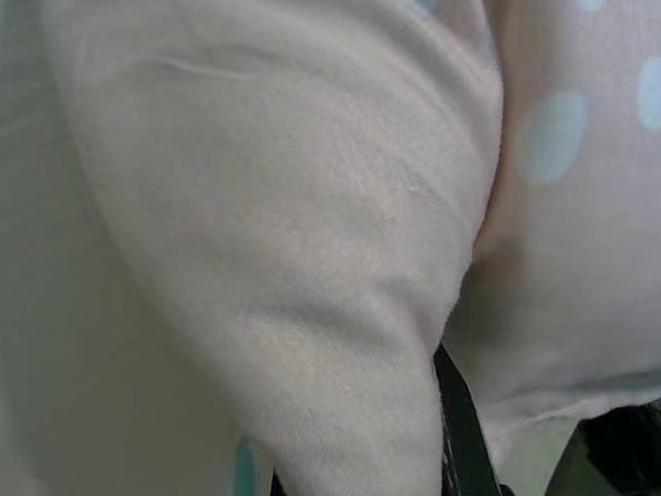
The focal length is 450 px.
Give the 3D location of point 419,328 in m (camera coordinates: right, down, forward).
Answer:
(0.013, 0.012, 0.065)

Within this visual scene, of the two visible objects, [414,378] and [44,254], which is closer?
[414,378]

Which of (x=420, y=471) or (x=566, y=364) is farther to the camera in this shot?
(x=566, y=364)

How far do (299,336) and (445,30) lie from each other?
0.05m

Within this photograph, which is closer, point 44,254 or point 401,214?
point 401,214

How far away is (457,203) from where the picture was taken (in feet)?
0.23

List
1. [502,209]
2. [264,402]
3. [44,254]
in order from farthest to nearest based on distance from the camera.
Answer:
[44,254] > [502,209] > [264,402]

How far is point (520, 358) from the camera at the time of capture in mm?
101

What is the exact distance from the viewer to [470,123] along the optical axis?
0.07 metres

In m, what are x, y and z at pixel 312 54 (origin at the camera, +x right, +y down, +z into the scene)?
(-0.002, -0.027, 0.062)

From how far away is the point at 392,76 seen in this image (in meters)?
0.07

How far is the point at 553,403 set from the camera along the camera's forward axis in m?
0.12

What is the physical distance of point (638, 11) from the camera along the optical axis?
0.07 m

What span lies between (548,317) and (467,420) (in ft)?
0.12

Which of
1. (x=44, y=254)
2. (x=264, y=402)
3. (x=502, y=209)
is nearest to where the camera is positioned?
(x=264, y=402)

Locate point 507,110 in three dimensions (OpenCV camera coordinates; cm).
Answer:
(2.9, -2.3, 7.4)

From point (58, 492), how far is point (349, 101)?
0.18 meters

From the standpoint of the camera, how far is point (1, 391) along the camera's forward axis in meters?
0.17

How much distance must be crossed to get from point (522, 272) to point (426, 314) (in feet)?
0.10

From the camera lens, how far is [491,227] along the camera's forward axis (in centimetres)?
8.2

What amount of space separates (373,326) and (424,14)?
0.05m

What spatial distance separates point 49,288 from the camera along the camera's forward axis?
7.34 inches

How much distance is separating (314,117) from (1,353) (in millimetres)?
178
